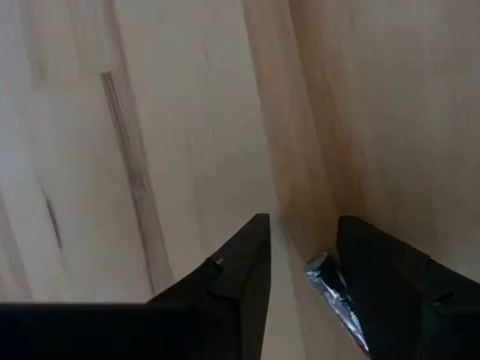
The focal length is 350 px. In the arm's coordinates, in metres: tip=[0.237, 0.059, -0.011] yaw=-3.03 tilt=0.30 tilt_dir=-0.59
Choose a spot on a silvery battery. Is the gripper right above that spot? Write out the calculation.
Silvery battery: at (327, 288)
Where the gripper would land: (305, 230)
Error right in the image ≈ 0.007 m
Error up in the image ≈ -0.015 m
Image right, in the arm's axes = (cos(yaw), sin(yaw)) = (cos(-3.03), sin(-3.03)) = (-0.994, -0.111)
Image up, in the arm's axes = (-sin(yaw), cos(yaw)) = (0.111, -0.994)
Move = error right × image right + error up × image up = 0.007 × (-0.994, -0.111) + (-0.015) × (0.111, -0.994) = (-0.009, 0.014) m
New position = tip + move = (0.237, 0.059) + (-0.009, 0.014) = (0.228, 0.073) m
Distance to move = √((-0.009)² + 0.014²) = 0.017 m
Lined up (within 0.02 m)? 0.017 < 0.02, so yes
